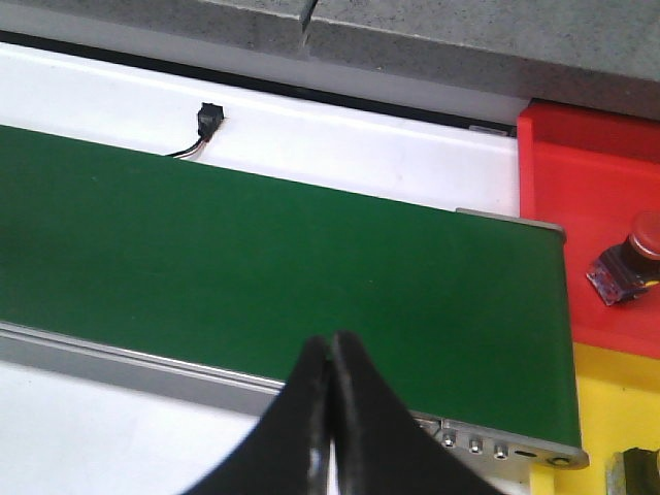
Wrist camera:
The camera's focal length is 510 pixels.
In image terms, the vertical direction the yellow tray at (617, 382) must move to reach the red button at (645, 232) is up.
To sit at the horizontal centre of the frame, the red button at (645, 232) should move left.
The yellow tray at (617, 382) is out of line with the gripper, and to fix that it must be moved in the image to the left.
